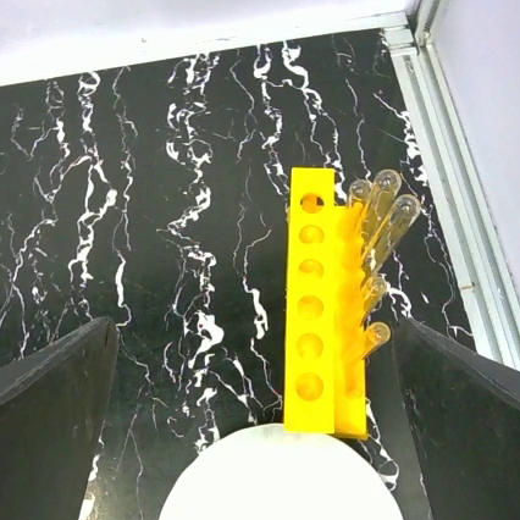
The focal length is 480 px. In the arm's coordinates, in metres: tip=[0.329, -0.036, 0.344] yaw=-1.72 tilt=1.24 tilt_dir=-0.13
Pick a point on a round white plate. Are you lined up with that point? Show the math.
Round white plate: at (271, 491)
Going straight down, the gripper lands at: (279, 413)
Error right in the picture: about -0.007 m
Error up in the picture: about -0.067 m
Picture right, in the arm's axes = (cos(yaw), sin(yaw)) = (cos(-1.72), sin(-1.72)) = (-0.149, -0.989)
Picture up, in the arm's axes = (-sin(yaw), cos(yaw)) = (0.989, -0.149)
Move = error right * picture right + error up * picture up = -0.007 * (-0.149, -0.989) + (-0.067) * (0.989, -0.149) = (-0.065, 0.017) m
New position = tip + move = (0.329, -0.036) + (-0.065, 0.017) = (0.264, -0.019) m
Distance to move = sqrt((-0.065)^2 + 0.017^2) = 0.067 m
Lined up (within 0.02 m)? 0.067 >= 0.02, so no
